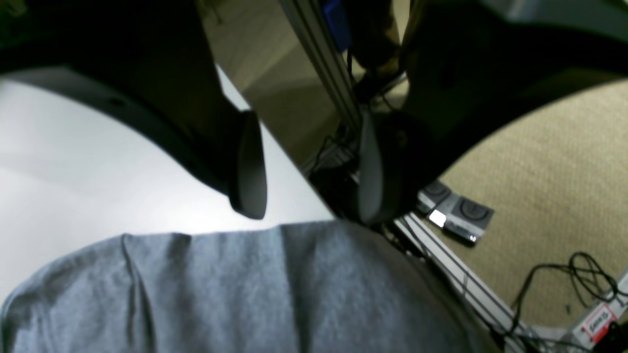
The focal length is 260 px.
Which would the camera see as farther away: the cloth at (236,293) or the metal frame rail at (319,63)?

The metal frame rail

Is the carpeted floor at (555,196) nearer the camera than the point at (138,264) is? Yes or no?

No

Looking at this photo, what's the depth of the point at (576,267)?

About 63.3 cm

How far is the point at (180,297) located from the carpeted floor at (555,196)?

About 91.3 cm

